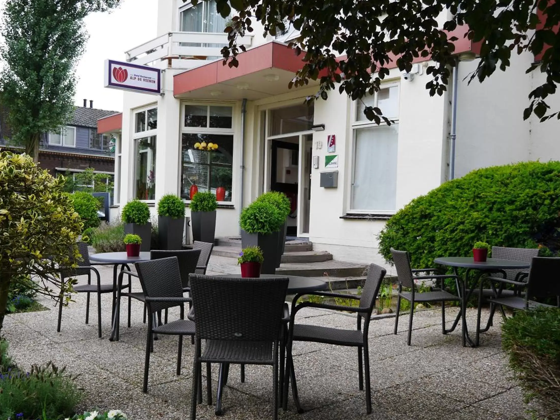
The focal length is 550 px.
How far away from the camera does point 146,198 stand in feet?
45.9

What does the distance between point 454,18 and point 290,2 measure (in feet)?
3.83

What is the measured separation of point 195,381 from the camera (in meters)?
2.93

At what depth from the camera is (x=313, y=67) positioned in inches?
177

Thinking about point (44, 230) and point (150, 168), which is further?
point (150, 168)

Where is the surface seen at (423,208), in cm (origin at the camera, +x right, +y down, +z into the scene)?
(206, -2, 791)

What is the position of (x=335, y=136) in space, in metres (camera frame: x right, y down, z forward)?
(1.07, -1.42, 10.63)

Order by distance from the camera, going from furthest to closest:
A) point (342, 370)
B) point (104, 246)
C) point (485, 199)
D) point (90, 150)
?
point (90, 150), point (104, 246), point (485, 199), point (342, 370)

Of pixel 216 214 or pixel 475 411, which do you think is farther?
pixel 216 214

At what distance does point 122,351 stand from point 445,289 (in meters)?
4.41

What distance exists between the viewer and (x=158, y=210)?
11339 millimetres

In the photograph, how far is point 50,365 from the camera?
3.94m

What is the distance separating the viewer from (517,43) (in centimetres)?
360

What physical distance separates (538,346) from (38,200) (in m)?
2.75

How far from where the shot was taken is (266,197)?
9039mm

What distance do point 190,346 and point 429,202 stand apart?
444 centimetres

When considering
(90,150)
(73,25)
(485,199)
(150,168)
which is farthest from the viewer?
(90,150)

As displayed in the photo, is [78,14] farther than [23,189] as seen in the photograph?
Yes

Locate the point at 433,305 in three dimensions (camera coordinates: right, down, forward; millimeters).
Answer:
(2079, 1303, 7460)

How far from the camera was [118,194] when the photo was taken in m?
15.9

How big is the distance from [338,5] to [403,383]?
269 cm

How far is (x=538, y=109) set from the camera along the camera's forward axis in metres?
3.40

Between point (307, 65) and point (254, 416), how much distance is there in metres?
2.72
